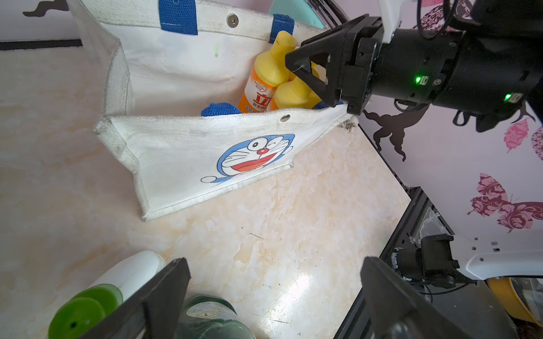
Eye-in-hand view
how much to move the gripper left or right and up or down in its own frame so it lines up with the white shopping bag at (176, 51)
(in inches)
5 to the left, 4 up
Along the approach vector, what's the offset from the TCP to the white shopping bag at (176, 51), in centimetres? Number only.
20
